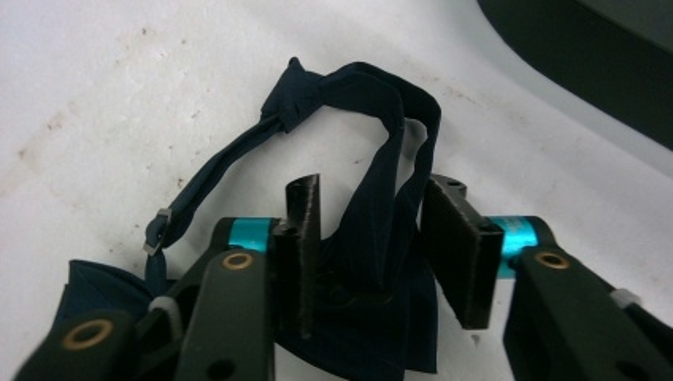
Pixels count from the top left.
Out of the small metal clasp near [157, 230] and pixel [115, 181], which is closer in?
I'd say the small metal clasp near [157, 230].
what is distance of pixel [256, 67] to the camera
I need it in centimetres. No need to be exact.
13 cm.
Tell me which of pixel [330, 289] and pixel [40, 305] sits nearer to the lens.
The nearer one is pixel [330, 289].
Estimate the distance from the camera to pixel [391, 208]. I need it in centimetres. No need to be exact.
9 cm.
What is the depth value of pixel [118, 288]? I need it in centimetres. No need to be exact.
Somewhere near 10 cm.
depth from camera for pixel [526, 267]
I need it in centimetres. No need to be exact.
Its depth is about 6 cm.
